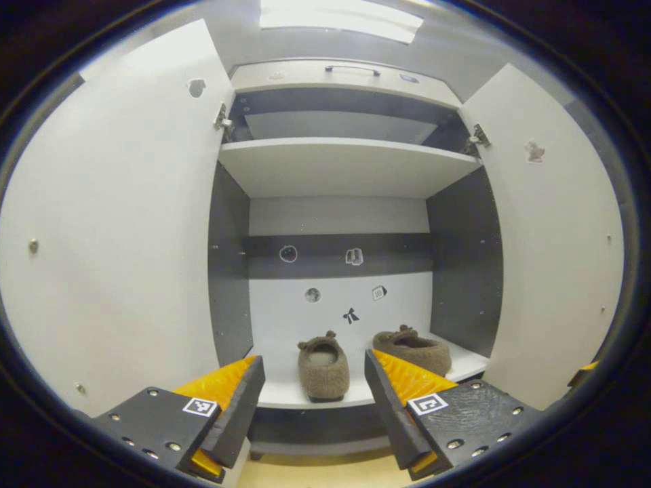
[request] Report the depth value at the surface at 291,340. [mm]
[reply] 499
[request] Report the depth value at the surface at 369,297. [mm]
[reply] 539
[request] Report the depth value at the surface at 364,403. [mm]
[reply] 276
[request] Report the depth value at the surface at 255,228. [mm]
[reply] 525
[request] Report the depth value at the surface at 325,315. [mm]
[reply] 517
